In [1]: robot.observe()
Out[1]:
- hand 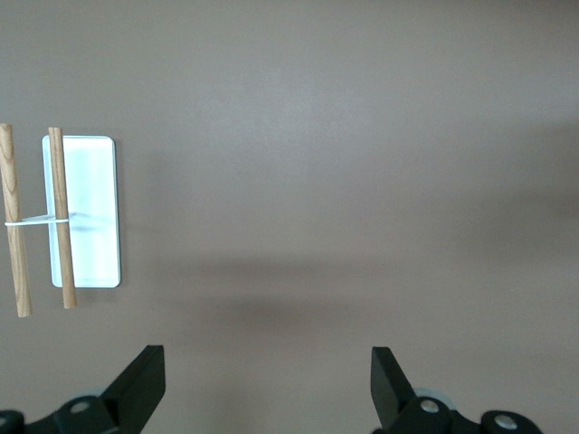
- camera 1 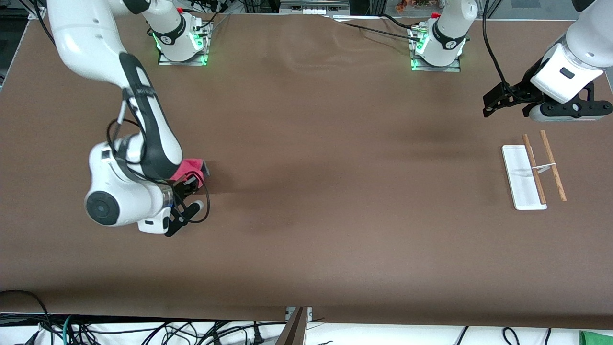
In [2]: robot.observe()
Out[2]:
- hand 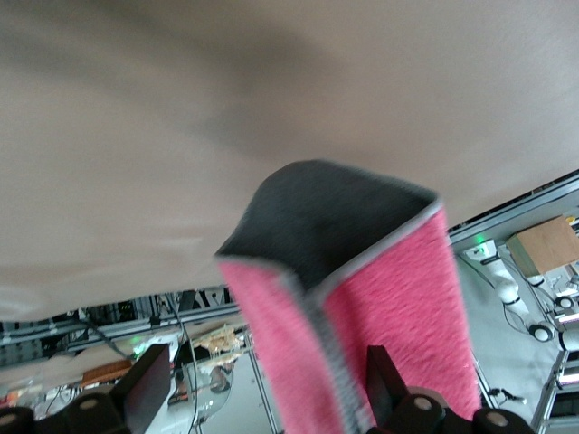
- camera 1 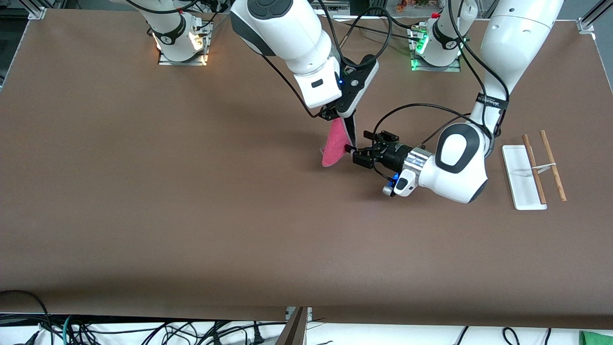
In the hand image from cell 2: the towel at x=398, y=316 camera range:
16.0 centimetres.
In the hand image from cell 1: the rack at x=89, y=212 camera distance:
54.9 centimetres.
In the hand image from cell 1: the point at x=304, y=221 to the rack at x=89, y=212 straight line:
34.0 centimetres.
